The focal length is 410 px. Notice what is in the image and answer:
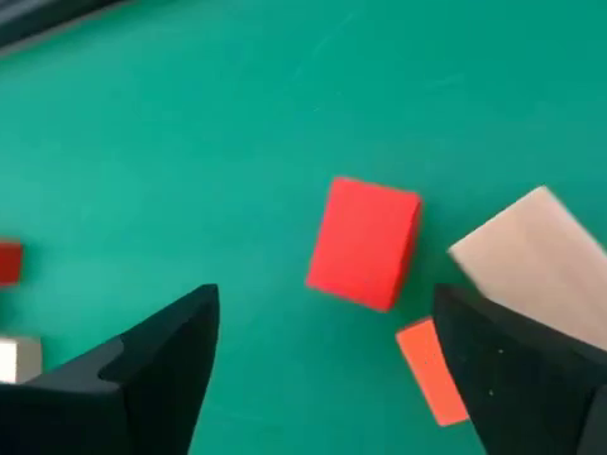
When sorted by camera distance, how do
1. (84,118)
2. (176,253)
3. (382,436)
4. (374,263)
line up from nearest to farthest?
(374,263), (382,436), (176,253), (84,118)

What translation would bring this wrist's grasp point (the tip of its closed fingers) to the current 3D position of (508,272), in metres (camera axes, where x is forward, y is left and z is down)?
(0.003, -0.050, -0.007)

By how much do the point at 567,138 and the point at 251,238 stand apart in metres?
0.119

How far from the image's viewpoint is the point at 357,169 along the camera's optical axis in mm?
157

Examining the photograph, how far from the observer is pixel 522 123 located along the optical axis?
0.445ft

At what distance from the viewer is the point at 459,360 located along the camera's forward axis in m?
0.093

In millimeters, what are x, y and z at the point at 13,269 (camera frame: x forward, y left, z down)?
(230, 172, 25)

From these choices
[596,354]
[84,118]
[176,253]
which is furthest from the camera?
[84,118]

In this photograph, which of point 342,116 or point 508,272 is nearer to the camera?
point 508,272

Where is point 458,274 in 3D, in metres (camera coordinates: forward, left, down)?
(0.141, -0.053, 0.016)

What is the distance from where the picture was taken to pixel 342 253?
13.2 centimetres

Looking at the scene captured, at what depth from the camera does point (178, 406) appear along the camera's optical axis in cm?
7.7

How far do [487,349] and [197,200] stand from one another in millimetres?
139

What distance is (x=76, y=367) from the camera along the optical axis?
60 mm

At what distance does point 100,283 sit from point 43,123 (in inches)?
4.21

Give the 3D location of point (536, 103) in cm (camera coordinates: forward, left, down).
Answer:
(13.4, -7.5, -4.0)

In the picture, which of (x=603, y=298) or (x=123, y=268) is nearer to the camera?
(x=603, y=298)

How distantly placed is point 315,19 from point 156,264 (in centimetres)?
13.2

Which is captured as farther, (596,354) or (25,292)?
(25,292)

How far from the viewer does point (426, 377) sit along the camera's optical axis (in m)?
0.127

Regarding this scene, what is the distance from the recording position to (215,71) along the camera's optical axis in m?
0.186

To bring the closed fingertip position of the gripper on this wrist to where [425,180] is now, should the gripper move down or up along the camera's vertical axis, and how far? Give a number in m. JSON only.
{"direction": "up", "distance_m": 0.036}

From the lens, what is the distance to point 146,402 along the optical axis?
6.3cm

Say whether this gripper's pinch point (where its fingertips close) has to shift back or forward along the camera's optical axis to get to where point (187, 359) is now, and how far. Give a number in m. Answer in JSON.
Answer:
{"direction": "back", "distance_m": 0.029}

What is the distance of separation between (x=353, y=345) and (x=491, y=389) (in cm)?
7.5

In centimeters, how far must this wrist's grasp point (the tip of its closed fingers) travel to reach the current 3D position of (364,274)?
2.4

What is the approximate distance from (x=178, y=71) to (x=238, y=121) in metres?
0.045
